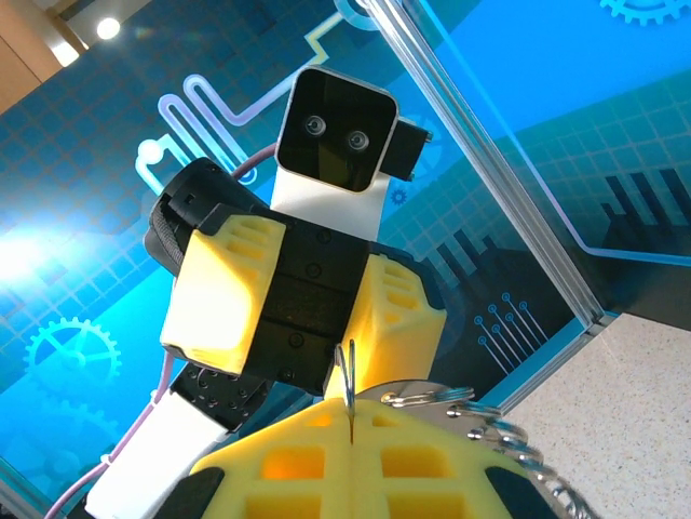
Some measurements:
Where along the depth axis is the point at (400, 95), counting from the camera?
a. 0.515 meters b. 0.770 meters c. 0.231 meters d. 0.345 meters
b

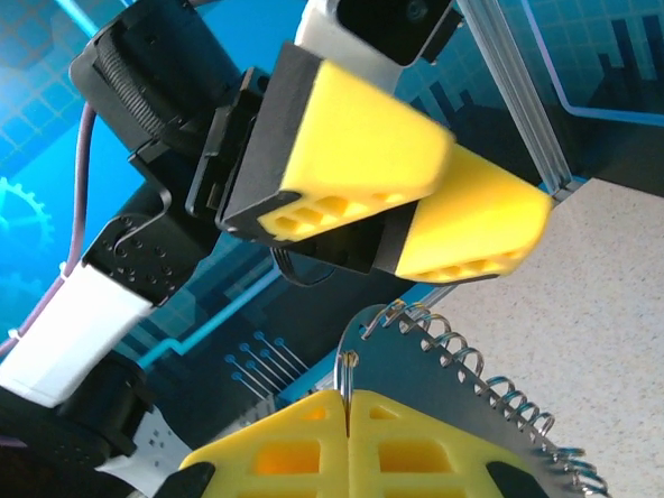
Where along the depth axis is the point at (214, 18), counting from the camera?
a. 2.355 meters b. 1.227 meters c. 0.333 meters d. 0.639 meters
d

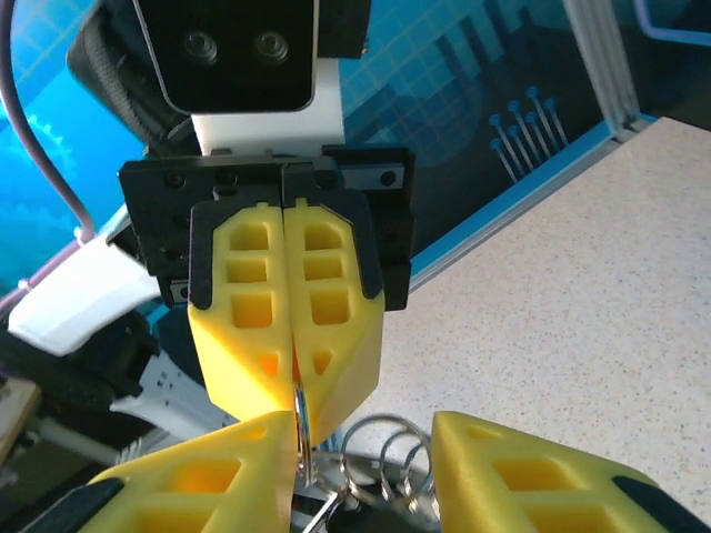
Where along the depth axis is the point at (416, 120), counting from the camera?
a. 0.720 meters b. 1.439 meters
a

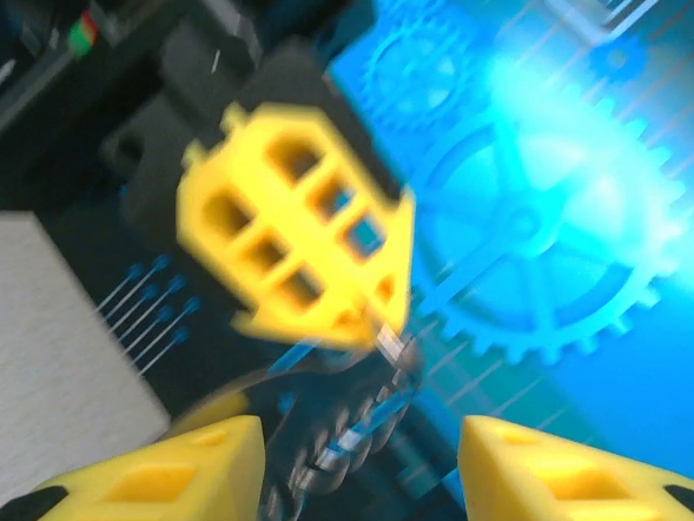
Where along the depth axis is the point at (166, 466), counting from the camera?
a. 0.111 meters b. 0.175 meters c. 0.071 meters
c

